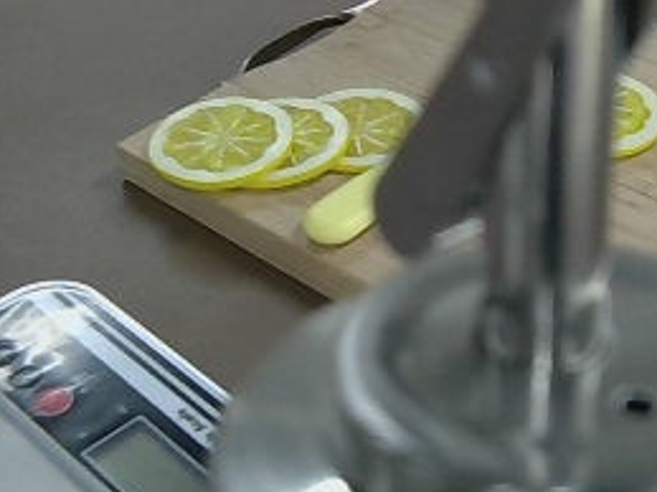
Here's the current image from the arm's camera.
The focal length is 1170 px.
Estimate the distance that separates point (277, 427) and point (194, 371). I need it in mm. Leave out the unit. 237
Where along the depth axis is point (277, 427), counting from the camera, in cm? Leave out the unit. 13.8
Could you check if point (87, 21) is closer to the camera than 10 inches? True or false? false
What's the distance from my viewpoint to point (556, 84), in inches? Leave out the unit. 4.4
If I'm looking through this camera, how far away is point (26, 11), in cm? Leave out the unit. 60.8
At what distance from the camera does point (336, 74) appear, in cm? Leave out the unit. 51.7
